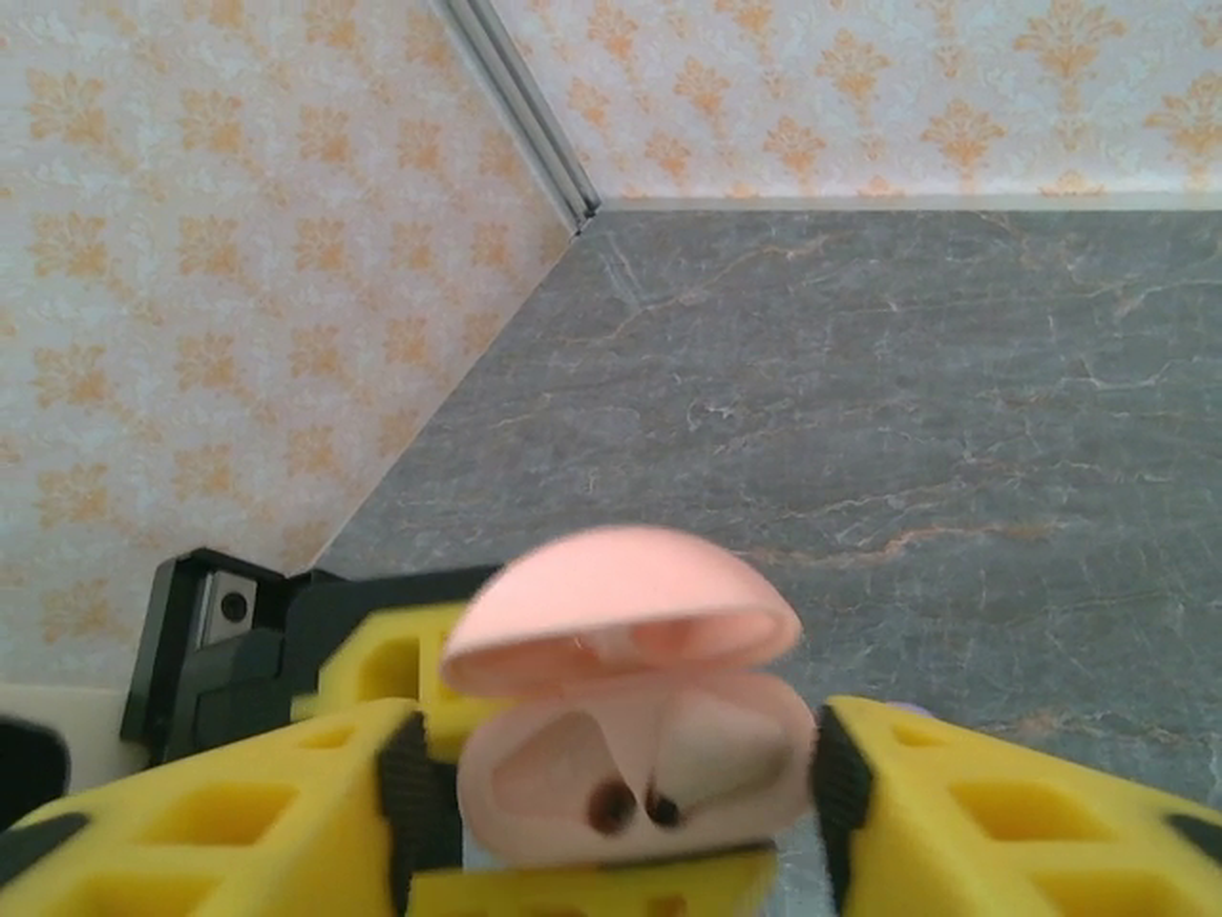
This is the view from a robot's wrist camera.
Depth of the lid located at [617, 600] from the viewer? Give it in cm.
9 centimeters.

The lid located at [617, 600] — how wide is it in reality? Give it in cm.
2 centimeters.

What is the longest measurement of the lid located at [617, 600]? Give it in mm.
40 millimeters.

